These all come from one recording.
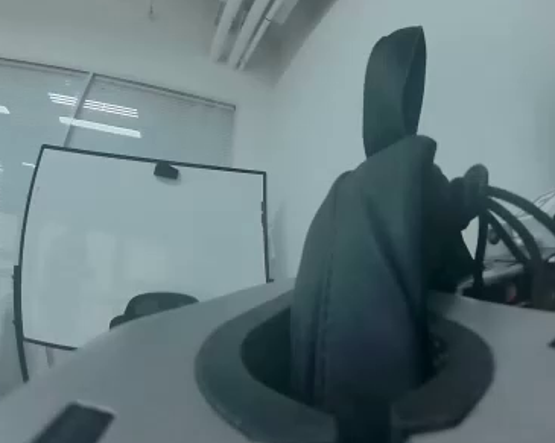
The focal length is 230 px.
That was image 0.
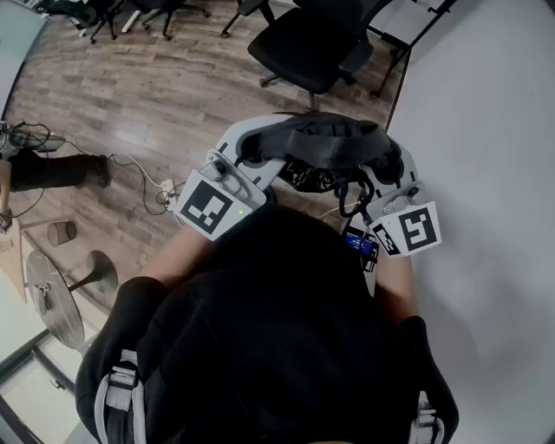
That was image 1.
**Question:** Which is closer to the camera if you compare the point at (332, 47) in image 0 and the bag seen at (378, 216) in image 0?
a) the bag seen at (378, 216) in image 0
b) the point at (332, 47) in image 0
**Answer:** a

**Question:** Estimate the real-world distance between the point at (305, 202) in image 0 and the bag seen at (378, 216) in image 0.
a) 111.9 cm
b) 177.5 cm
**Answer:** a

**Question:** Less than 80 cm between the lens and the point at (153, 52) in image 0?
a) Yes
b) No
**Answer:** b

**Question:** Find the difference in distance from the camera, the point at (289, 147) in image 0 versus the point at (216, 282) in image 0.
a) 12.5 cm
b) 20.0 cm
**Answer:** b

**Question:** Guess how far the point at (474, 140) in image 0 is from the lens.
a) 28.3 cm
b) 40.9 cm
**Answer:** b

